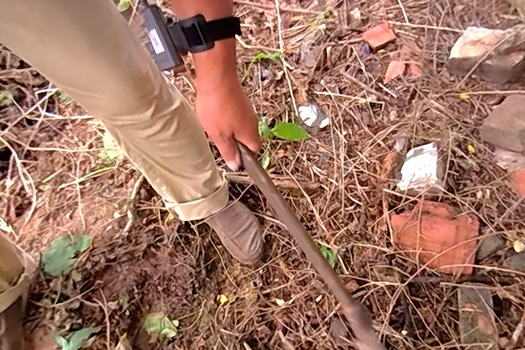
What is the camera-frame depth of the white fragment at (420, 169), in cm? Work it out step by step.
Edges: (417, 146), (417, 190)
Real size parallel to the image plane ≈ 10.0 cm
Size in the image = 190 − 146 = 44 px
Focal length ≈ 340 px
Depth = focal length × real size ÷ size in the image = 340 × 10.0 ÷ 44 = 77.3 cm
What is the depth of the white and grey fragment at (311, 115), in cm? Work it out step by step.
Edges: (298, 116), (327, 116)
Real size parallel to the image plane ≈ 8.6 cm
Size in the image = 327 − 298 = 29 px
Depth = focal length × real size ÷ size in the image = 340 × 8.6 ÷ 29 = 100.8 cm
